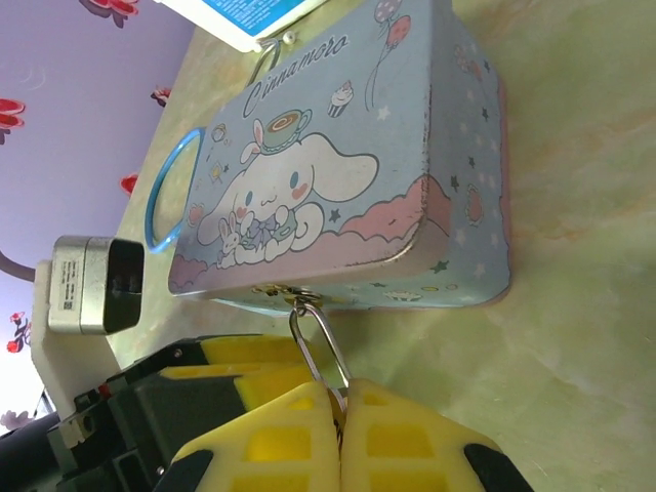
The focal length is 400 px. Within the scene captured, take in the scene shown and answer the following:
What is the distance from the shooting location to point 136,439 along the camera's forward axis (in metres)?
0.142

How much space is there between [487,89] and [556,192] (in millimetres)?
56

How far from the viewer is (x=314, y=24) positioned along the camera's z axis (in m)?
0.375

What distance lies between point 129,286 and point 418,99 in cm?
15.8

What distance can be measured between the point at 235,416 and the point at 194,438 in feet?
0.053

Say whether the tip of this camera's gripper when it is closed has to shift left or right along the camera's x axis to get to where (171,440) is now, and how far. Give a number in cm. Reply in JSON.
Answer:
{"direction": "left", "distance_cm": 5.9}

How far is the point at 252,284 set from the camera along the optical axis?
0.572 ft

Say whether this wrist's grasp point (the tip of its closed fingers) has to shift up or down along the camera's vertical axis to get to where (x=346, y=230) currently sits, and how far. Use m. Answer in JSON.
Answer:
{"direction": "up", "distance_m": 0.042}

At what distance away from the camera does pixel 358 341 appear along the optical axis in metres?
0.219

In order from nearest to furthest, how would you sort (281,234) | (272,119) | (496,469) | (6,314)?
1. (496,469)
2. (281,234)
3. (272,119)
4. (6,314)

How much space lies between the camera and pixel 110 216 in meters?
0.688

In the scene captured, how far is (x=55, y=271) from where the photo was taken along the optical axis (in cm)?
17.3

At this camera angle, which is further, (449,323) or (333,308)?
(333,308)

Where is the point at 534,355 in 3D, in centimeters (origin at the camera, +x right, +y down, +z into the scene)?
(8.0, 4.2, 15.5)

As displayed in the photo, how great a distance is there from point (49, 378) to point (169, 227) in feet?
1.057

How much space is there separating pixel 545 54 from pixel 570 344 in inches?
5.47

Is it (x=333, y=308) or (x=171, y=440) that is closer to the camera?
(x=171, y=440)

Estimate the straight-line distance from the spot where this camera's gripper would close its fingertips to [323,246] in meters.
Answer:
0.067

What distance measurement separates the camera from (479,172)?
0.159 m

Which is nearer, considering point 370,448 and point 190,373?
point 370,448

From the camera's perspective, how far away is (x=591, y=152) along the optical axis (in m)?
0.164

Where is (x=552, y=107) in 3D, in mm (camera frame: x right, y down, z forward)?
(102, -64, 182)

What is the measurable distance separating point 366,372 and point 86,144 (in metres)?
0.666

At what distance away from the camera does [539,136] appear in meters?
0.182

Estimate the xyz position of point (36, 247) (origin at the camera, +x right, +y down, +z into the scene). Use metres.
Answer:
(-0.462, 0.001, 0.619)

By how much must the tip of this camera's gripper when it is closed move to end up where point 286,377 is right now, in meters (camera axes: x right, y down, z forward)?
(-0.020, 0.016, 0.067)

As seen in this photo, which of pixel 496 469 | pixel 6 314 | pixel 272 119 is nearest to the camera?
pixel 496 469
